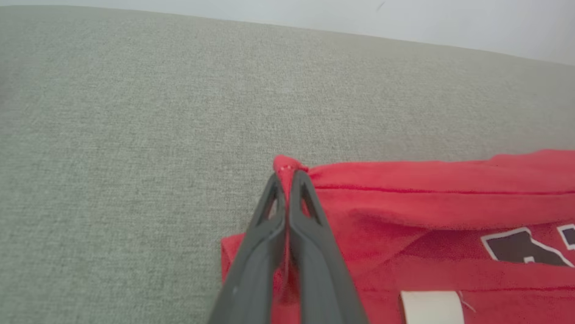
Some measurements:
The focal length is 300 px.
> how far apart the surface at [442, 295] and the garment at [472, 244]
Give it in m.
0.044
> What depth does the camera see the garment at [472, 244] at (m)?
0.161
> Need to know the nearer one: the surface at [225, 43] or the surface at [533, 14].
surface at [225, 43]
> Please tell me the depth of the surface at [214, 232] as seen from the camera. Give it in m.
0.148
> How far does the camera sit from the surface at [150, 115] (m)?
0.197
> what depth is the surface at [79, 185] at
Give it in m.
0.154
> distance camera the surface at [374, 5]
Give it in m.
0.542
